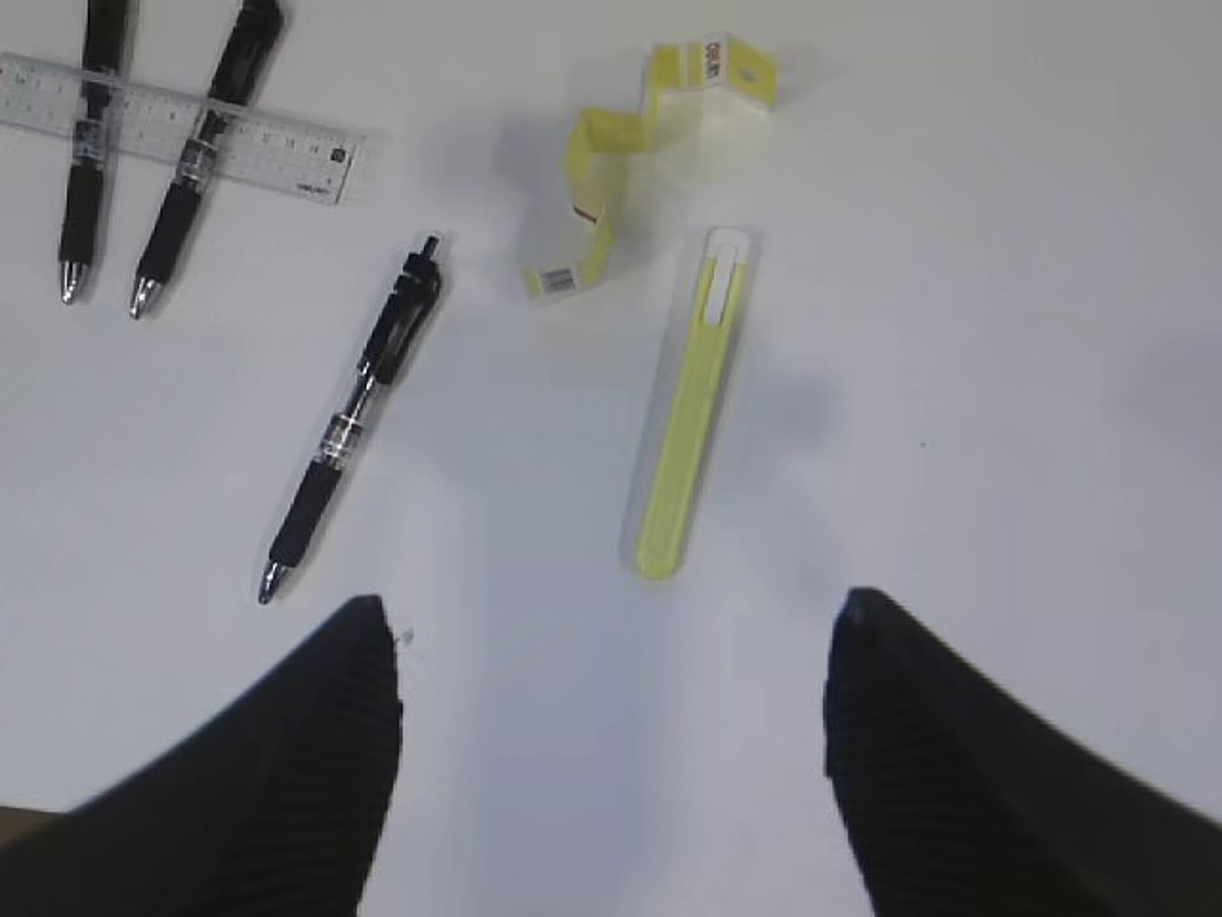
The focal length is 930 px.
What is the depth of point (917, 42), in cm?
35.0
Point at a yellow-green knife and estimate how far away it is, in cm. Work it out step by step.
Pixel: (722, 272)
Endpoints: (653, 577), (733, 230)
Apparent span = sqrt((733 - 653)^2 + (577 - 230)^2) = 356 px
Actual span: about 12.6 cm
Depth = focal length * actual span / apparent span = 930 * 12.6 / 356 = 32.9 cm
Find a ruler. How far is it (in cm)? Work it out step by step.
Pixel: (281, 153)
Endpoints: (165, 164), (183, 93)
Apparent span = sqrt((183 - 165)^2 + (164 - 93)^2) = 73 px
Actual span: about 2.8 cm
Depth = focal length * actual span / apparent span = 930 * 2.8 / 73 = 35.7 cm
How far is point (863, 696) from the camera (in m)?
0.103
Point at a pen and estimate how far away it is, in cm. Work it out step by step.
Pixel: (417, 291)
Endpoints: (261, 603), (433, 259)
Apparent span = sqrt((433 - 261)^2 + (603 - 259)^2) = 385 px
Actual span: about 13.9 cm
Depth = focal length * actual span / apparent span = 930 * 13.9 / 385 = 33.6 cm
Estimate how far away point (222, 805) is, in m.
0.073
